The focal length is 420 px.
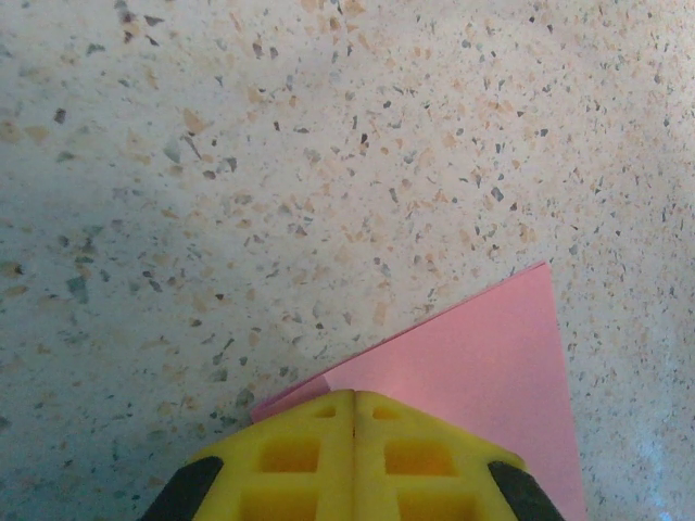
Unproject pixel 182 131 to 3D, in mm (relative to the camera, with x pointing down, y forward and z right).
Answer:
(-23, 75, -29)

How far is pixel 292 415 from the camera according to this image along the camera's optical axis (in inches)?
3.08

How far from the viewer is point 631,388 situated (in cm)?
15.9

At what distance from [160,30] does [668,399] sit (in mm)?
219

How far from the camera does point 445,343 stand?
111 mm

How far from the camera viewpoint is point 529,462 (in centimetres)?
13.1

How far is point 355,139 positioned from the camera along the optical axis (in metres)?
0.093

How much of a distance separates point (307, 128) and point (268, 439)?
60 mm

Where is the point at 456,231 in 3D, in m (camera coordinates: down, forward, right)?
(-0.007, 0.110, 0.028)

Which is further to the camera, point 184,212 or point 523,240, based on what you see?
point 523,240

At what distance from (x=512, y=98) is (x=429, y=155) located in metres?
0.036

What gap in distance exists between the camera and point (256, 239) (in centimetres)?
8.3

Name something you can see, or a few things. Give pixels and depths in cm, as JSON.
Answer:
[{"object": "paper", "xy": [477, 369], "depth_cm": 11.8}]

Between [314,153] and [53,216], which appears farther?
[314,153]

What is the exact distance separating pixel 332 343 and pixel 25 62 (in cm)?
7.3

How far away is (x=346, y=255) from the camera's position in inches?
3.68

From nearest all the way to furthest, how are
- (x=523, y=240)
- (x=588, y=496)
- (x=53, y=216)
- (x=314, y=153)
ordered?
(x=53, y=216)
(x=314, y=153)
(x=523, y=240)
(x=588, y=496)

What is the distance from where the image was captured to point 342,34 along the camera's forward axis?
3.57 inches
